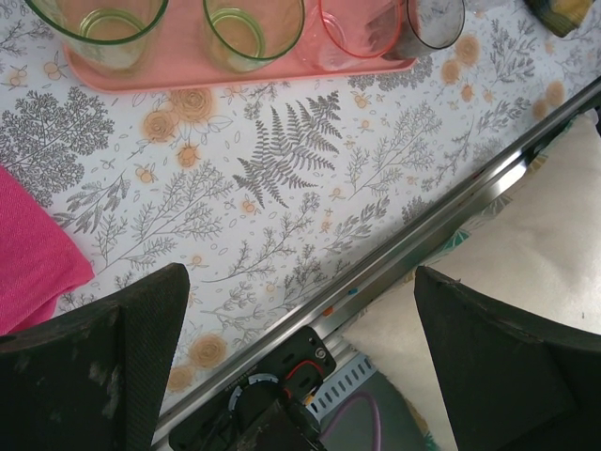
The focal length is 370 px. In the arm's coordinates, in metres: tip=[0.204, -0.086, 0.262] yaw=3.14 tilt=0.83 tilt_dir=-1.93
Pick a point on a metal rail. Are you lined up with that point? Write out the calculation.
Metal rail: pixel (423, 236)
Where the gripper would land if it went straight down: (216, 220)
Error right in the image ~ 0.273 m
Error up in the image ~ -0.032 m
Image right, in the arm's axes = (cos(yaw), sin(yaw)) = (cos(3.14), sin(3.14)) = (-1.000, 0.002)
Image up, in the arm's axes = (-sin(yaw), cos(yaw)) = (-0.002, -1.000)
Move = error right * image right + error up * image up = 0.273 * (-1.000, 0.002) + (-0.032) * (-0.002, -1.000) = (-0.273, 0.033) m
Goal = tip + move = (0.204, -0.086) + (-0.273, 0.033) = (-0.069, -0.053) m
Distance to move = sqrt((-0.273)**2 + 0.033**2) = 0.275 m
Lined up (within 0.02 m)? 0.275 >= 0.02, so no
